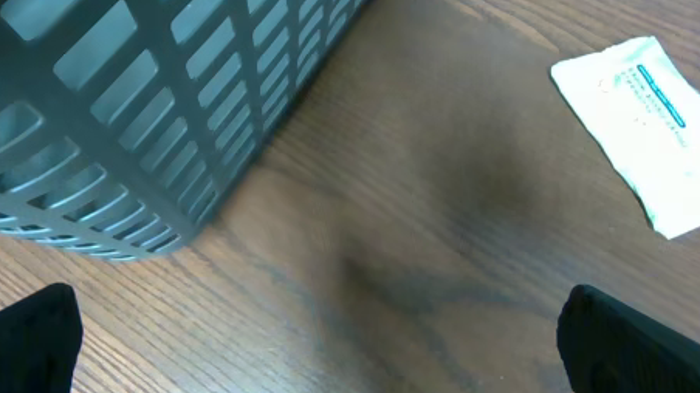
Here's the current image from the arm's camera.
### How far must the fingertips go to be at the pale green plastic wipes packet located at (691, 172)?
32.3 cm.

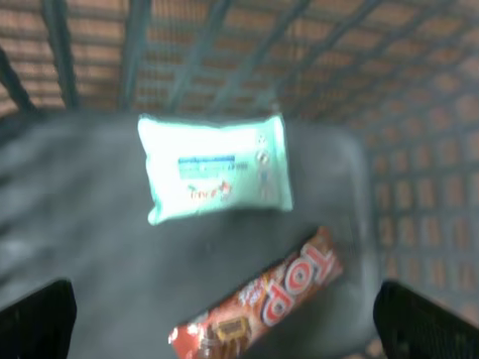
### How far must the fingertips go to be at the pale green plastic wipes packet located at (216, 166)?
18.2 cm.

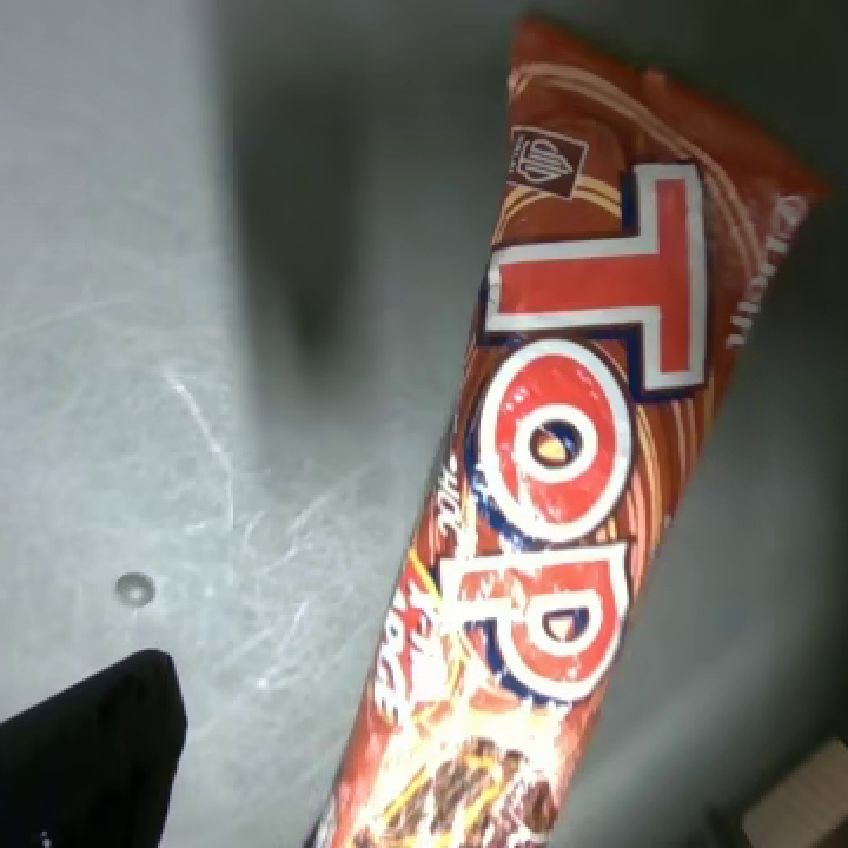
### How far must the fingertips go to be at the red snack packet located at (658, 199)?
7.0 cm.

